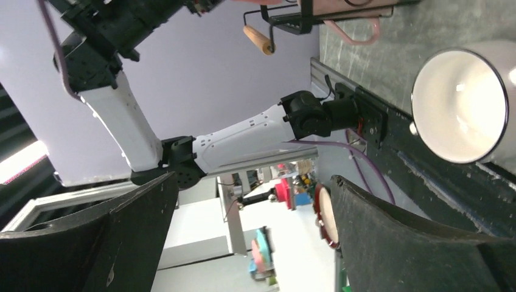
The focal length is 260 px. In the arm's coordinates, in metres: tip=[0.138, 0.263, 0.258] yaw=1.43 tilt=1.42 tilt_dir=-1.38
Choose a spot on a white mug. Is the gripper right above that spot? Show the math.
White mug: pixel (465, 84)
Where the gripper would land: right of the picture
Error right in the picture ≈ -0.086 m
Error up in the picture ≈ -0.089 m
Picture right, in the arm's axes = (cos(yaw), sin(yaw)) = (cos(1.43), sin(1.43)) = (0.140, 0.990)
Picture up, in the arm's axes = (-sin(yaw), cos(yaw)) = (-0.990, 0.140)
Move = error right * picture right + error up * picture up = -0.086 * (0.140, 0.990) + (-0.089) * (-0.990, 0.140) = (0.076, -0.098) m
New position = tip + move = (0.138, 0.263) + (0.076, -0.098) = (0.214, 0.165) m
Distance to move = sqrt(0.076^2 + (-0.098)^2) = 0.124 m
Lined up (within 0.02 m)? 0.124 >= 0.02, so no
